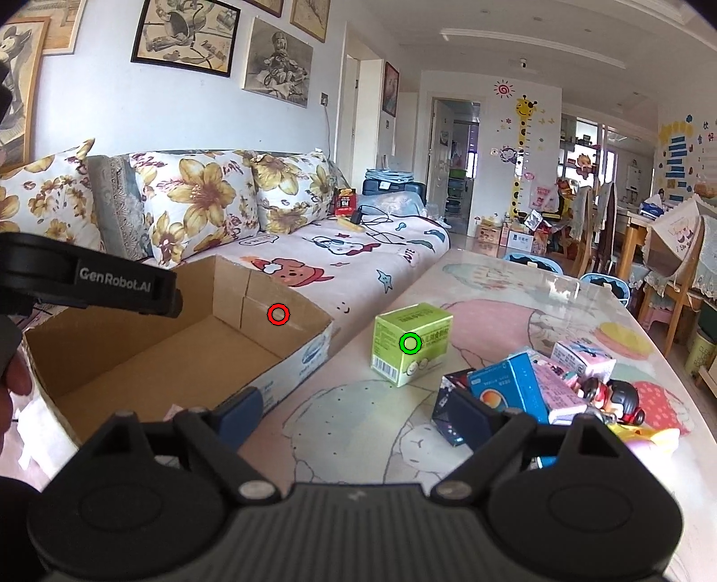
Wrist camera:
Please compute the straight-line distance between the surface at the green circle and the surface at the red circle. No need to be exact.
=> Going straight from the surface at the green circle to the surface at the red circle covers 170 millimeters.
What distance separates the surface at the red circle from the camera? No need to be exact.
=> The camera is separated from the surface at the red circle by 404 millimeters.
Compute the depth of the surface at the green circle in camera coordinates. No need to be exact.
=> The camera sees the surface at the green circle at a depth of 329 millimeters.
